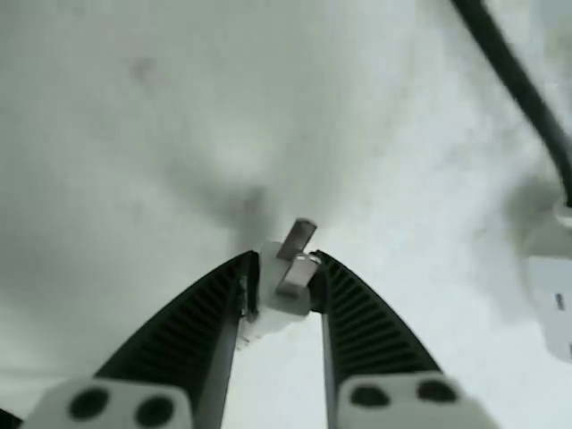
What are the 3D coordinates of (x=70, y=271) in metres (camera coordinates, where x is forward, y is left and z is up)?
(0.156, 0.080, -0.023)

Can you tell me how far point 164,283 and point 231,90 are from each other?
0.260 feet

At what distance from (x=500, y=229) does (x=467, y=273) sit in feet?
0.069

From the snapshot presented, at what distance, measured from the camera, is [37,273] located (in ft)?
0.514

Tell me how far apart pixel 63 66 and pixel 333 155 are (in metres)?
0.085

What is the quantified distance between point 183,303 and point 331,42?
0.081 m

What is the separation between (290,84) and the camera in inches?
4.71

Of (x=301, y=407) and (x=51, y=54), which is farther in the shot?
(x=301, y=407)

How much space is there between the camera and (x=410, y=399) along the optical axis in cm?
7.5

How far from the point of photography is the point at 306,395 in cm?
19.0

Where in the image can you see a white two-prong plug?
(294,259)

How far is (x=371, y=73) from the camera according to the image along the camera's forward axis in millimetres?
117

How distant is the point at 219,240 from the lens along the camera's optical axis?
14.6 centimetres

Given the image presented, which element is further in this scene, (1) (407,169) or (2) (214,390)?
(1) (407,169)

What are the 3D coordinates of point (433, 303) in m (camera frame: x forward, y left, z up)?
(0.159, -0.060, -0.036)

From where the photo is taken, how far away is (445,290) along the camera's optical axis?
0.511 feet

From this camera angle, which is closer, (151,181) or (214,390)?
(214,390)

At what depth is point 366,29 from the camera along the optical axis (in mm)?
112
